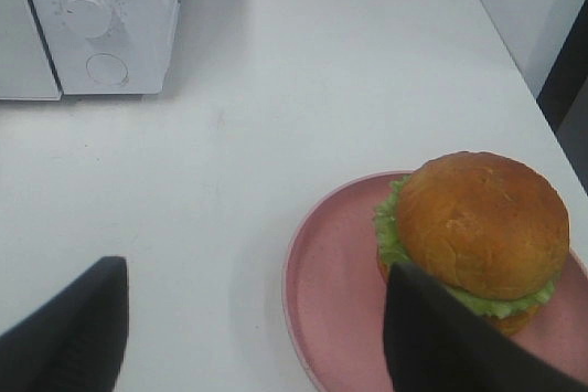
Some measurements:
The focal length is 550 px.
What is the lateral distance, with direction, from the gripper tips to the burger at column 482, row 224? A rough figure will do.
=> About 5 in right.
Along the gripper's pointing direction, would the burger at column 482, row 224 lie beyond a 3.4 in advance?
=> Yes
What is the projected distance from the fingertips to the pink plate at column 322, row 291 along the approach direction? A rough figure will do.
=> 8 in or so.
